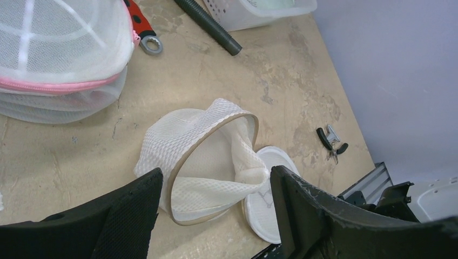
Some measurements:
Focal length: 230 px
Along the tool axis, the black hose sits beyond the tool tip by 343mm.
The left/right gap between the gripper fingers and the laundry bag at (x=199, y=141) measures 20mm to the left.
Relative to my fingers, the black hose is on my left.
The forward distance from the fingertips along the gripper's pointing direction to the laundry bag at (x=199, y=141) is 46mm.
